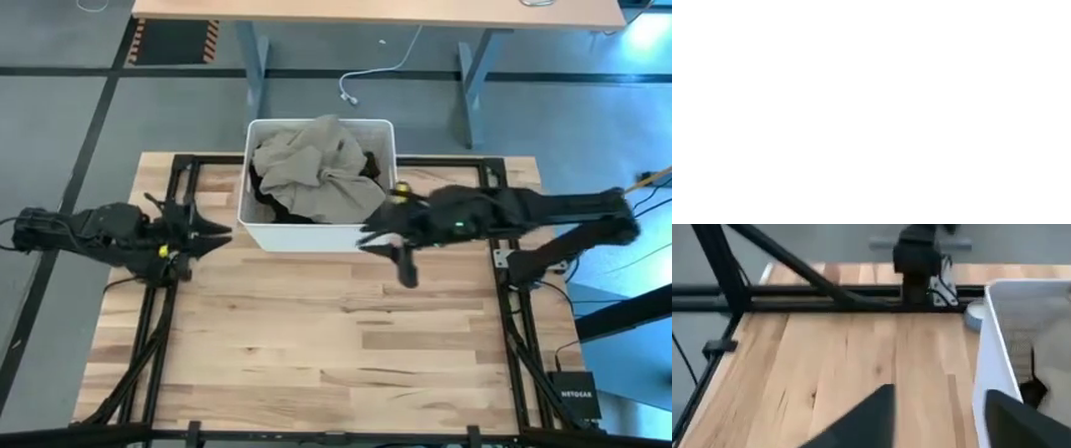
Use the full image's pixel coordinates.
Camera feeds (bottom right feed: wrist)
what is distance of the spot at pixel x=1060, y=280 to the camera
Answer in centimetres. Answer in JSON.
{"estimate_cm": 36.6}
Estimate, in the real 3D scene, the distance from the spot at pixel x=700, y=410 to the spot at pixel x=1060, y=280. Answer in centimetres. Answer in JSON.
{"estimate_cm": 54.9}
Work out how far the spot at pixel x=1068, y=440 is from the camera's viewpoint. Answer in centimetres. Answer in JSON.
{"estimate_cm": 6.5}
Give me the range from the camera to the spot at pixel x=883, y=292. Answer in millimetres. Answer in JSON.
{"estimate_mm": 701}
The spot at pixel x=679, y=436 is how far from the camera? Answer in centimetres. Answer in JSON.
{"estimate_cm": 50.8}
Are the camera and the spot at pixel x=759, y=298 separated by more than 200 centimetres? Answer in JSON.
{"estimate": false}
